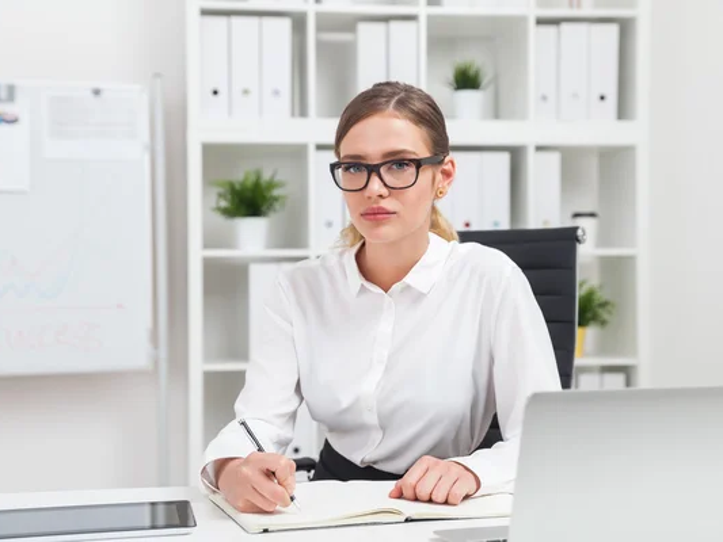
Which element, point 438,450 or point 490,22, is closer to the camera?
point 438,450

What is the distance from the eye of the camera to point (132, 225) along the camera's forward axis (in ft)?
9.26

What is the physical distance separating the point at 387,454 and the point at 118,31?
2158mm

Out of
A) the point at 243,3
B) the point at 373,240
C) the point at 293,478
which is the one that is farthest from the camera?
the point at 243,3

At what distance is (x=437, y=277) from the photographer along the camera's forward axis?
4.88 feet

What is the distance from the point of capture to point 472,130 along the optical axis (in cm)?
285

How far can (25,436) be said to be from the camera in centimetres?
303

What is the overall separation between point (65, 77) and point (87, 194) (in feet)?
1.64

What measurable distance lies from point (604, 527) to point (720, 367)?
2.46 meters

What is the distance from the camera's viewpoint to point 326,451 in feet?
5.10

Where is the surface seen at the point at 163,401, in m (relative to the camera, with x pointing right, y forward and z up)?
(-0.65, 2.88, -0.43)

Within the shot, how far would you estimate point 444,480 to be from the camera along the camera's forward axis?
1131 millimetres

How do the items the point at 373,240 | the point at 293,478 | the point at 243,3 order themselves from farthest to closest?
the point at 243,3, the point at 373,240, the point at 293,478

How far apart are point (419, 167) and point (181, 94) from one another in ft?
6.31

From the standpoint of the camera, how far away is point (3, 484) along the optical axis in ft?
9.86

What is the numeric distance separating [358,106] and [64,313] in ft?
5.60

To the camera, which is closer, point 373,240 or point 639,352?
point 373,240

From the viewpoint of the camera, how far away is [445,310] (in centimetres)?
146

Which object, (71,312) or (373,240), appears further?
(71,312)

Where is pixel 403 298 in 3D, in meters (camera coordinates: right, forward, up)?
(0.07, 1.48, -0.05)

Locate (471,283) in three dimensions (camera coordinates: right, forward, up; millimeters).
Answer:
(187, 1483, -22)

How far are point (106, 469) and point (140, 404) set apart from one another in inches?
10.1

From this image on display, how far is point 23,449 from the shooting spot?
119 inches
